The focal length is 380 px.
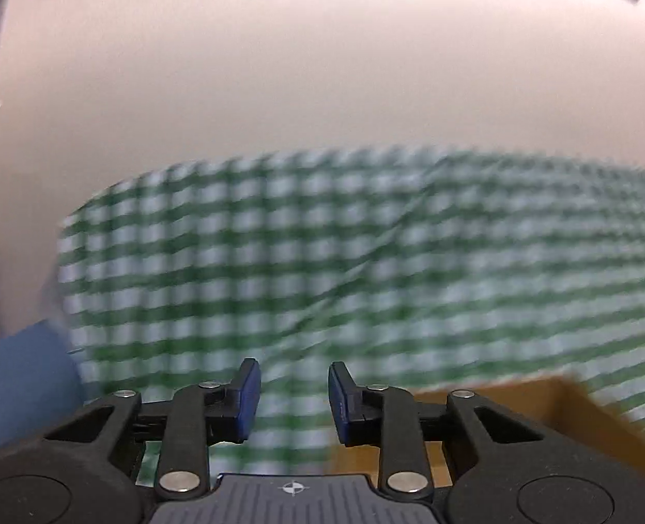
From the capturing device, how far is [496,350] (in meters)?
0.575

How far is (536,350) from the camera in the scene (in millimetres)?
578

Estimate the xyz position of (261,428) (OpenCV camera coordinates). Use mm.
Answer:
(-84, 235, 508)

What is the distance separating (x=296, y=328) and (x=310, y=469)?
0.244m

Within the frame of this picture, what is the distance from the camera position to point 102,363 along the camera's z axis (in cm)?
50.8

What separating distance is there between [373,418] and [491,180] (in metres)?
0.738

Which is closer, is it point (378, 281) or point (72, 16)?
point (378, 281)

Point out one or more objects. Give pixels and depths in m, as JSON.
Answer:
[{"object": "cardboard box", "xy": [573, 428], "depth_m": 0.348}, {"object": "white wall", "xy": [298, 50], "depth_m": 0.809}]

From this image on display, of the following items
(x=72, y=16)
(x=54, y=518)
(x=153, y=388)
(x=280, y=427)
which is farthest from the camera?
(x=72, y=16)

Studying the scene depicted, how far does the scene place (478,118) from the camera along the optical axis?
0.855 m

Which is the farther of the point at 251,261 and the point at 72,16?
the point at 72,16

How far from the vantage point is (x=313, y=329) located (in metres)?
0.622

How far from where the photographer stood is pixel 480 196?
70.4 cm

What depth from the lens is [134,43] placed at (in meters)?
0.766

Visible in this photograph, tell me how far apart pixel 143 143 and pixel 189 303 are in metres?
0.431

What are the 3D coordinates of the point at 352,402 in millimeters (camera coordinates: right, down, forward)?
(8, 37, 97)

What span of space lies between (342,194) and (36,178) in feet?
2.531

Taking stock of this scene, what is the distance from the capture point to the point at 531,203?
709 millimetres
